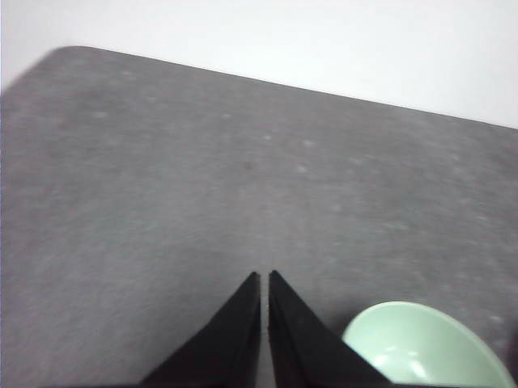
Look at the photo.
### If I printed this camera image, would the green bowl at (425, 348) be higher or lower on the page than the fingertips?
lower

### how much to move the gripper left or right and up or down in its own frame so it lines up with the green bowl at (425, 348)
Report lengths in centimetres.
right: 13.6, down: 16.4

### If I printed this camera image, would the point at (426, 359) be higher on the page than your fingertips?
no

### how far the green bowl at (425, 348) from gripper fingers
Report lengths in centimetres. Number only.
25.8

